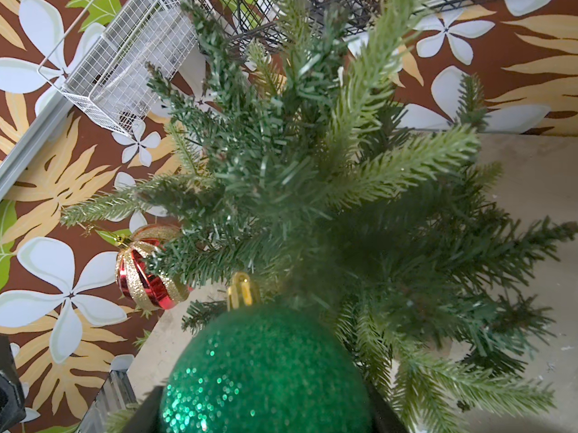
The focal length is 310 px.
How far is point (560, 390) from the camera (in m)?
0.291
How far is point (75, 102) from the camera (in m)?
0.547
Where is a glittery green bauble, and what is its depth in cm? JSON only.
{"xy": [265, 405], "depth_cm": 6.7}
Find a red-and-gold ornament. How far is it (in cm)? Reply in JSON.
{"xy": [156, 291], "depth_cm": 26.1}
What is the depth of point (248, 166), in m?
0.117
